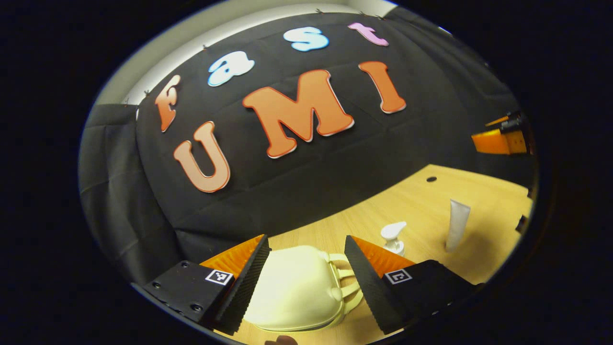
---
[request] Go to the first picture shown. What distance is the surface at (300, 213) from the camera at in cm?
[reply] Around 68.1 cm.
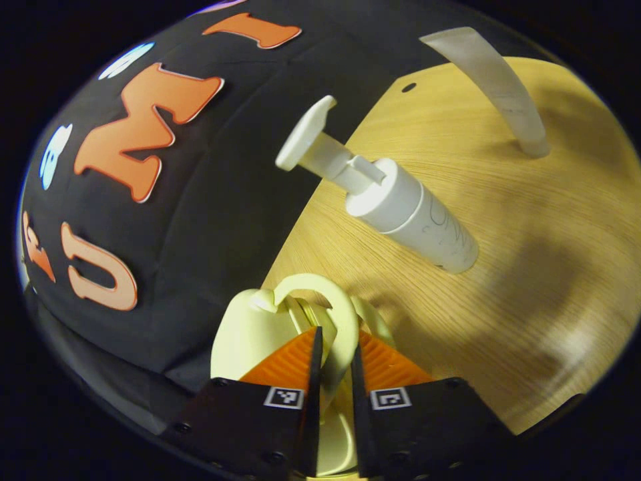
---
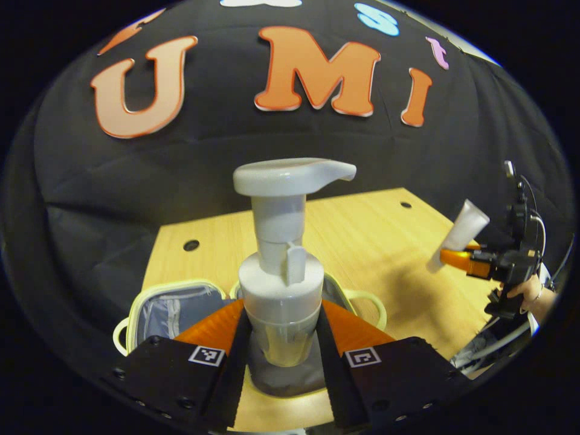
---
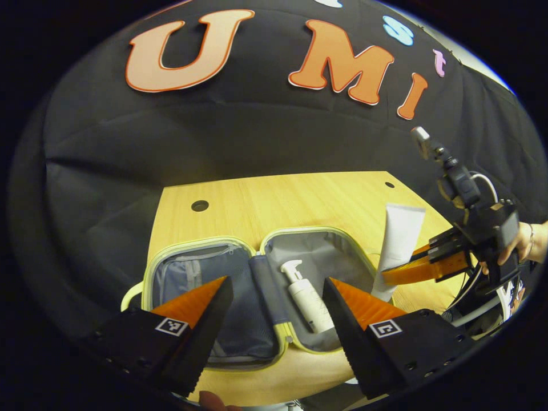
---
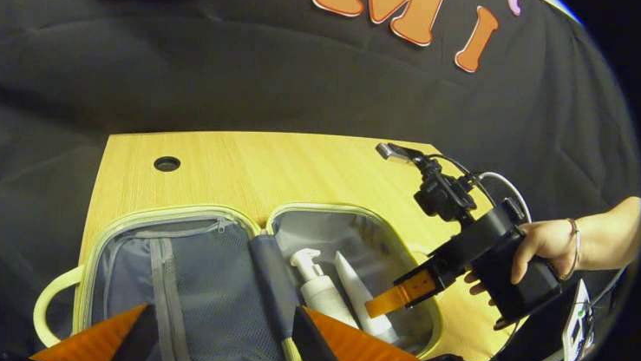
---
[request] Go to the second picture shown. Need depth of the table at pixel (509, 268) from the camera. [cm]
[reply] That's 16.9 cm.
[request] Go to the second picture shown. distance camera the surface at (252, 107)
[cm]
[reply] It's about 39.3 cm away.
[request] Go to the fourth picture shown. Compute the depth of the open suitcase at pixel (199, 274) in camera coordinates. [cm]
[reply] The open suitcase at pixel (199, 274) sits about 32.3 cm away.
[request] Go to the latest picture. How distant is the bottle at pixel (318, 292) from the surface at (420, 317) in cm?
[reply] They're about 15.9 cm apart.
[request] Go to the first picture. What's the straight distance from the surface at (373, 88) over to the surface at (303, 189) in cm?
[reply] Somewhere around 57.7 cm.
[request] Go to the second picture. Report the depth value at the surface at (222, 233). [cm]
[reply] Close to 52.0 cm.
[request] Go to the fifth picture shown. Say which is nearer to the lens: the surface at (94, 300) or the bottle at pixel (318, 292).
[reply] Pretty sure it's the surface at (94, 300).
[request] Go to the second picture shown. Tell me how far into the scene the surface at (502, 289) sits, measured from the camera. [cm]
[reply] I'd estimate 16.7 cm.
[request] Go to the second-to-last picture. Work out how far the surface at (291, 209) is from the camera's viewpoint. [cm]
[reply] 58.4 cm.
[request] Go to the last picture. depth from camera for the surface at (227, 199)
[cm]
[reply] About 49.7 cm.
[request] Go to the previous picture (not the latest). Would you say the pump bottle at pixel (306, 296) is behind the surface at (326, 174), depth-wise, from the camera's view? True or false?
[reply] False
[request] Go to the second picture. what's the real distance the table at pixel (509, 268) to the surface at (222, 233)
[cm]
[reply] It comes to 59.0 cm.
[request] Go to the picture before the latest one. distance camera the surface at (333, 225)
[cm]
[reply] I'd say 53.8 cm.
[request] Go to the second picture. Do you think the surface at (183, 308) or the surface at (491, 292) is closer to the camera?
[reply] That's the surface at (491, 292).
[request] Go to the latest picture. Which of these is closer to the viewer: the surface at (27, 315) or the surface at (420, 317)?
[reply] The surface at (420, 317) is in front.
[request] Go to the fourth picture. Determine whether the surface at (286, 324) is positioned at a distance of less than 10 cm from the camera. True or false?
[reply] False
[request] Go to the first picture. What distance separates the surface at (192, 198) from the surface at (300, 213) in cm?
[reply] Looks like 55.8 cm.
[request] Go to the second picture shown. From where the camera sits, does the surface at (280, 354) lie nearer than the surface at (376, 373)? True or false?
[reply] False
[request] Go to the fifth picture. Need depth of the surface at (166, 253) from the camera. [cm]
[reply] 31.5 cm.
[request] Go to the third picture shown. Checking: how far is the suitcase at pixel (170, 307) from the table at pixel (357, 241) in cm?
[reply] Roughly 53.5 cm in a straight line.
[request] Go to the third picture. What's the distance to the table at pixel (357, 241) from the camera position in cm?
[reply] That's 55.4 cm.
